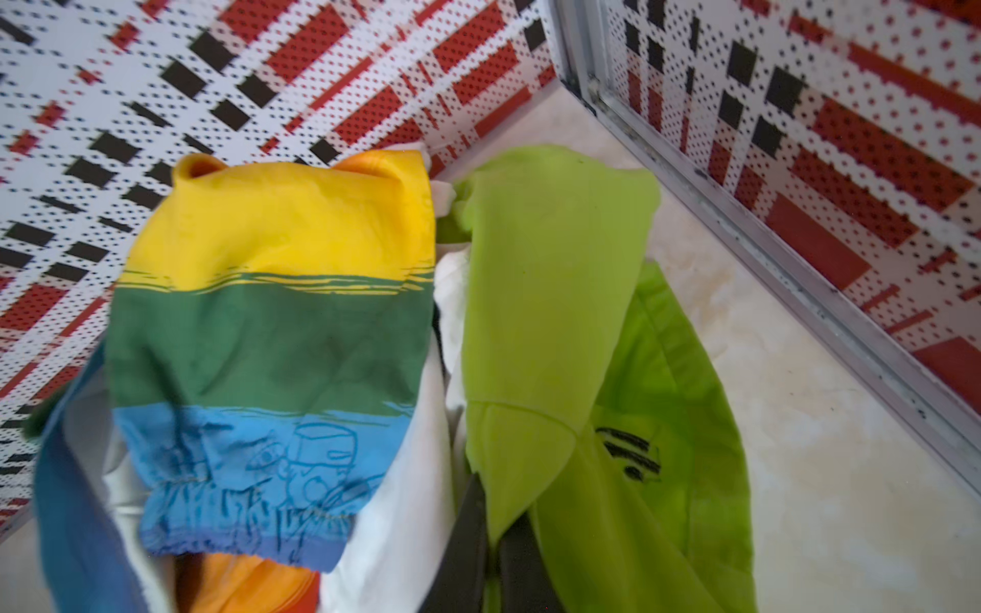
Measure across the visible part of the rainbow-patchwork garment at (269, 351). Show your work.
Real size ≈ 13.0 cm
Edge pixels: (107, 335), (421, 366)
Apparent size = √((421 − 107)² + (366 − 335)²) = 316 px
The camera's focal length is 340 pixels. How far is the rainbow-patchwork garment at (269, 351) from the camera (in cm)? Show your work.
Distance = focal length × real size ÷ apparent size = 340 × 13.0 ÷ 316 = 14.0 cm
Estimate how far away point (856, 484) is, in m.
0.170
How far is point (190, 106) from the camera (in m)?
0.268
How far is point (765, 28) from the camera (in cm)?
17.8
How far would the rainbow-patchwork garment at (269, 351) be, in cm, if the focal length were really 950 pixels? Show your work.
Distance = focal length × real size ÷ apparent size = 950 × 13.0 ÷ 316 = 39.1 cm
